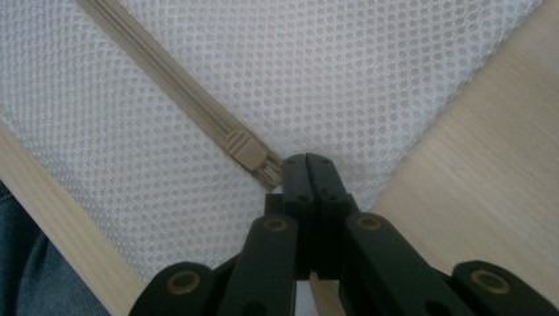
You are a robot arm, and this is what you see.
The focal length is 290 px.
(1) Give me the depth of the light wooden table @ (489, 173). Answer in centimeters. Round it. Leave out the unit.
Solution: 11
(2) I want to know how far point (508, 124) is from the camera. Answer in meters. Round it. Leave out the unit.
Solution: 0.11
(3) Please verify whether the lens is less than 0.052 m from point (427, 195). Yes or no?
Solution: no
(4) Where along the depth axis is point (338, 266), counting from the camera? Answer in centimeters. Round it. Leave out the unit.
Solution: 7
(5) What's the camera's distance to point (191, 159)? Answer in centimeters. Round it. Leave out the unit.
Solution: 11
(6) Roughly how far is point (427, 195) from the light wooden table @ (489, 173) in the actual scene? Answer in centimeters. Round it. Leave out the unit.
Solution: 2
